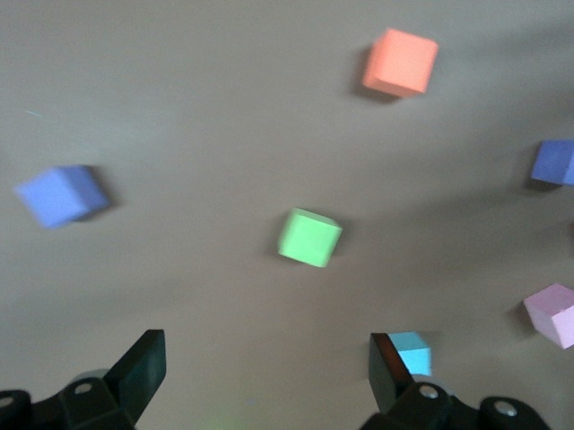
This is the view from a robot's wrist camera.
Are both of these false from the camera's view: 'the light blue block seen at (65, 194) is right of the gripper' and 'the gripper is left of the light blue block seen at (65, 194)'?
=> Yes
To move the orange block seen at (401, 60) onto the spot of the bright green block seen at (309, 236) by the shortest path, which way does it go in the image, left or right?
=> Left
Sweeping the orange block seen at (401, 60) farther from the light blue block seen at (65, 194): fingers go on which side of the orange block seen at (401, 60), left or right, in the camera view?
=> Left
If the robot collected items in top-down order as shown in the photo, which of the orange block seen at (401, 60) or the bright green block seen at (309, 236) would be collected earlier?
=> The orange block
